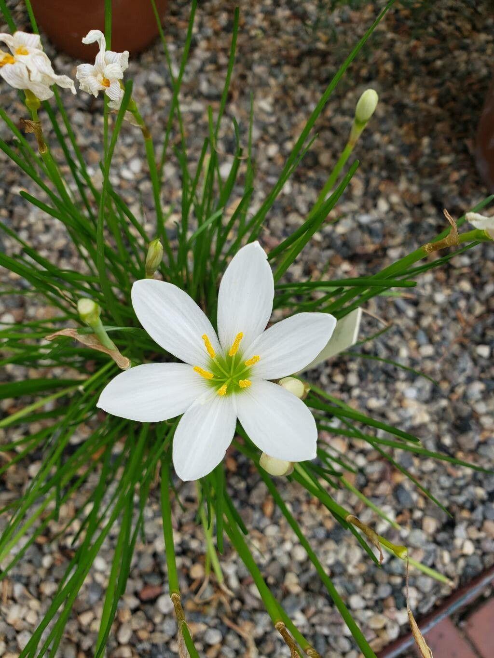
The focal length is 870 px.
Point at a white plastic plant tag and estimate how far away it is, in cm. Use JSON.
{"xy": [340, 337], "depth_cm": 30.7}
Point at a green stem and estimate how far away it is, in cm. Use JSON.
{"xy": [153, 179], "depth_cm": 29.8}
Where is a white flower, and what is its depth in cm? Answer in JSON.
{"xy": [222, 369], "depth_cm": 26.6}
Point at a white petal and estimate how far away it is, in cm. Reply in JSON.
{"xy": [245, 296], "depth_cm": 25.3}
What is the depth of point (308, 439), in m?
0.24
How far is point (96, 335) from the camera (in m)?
0.23
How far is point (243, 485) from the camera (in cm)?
38.5
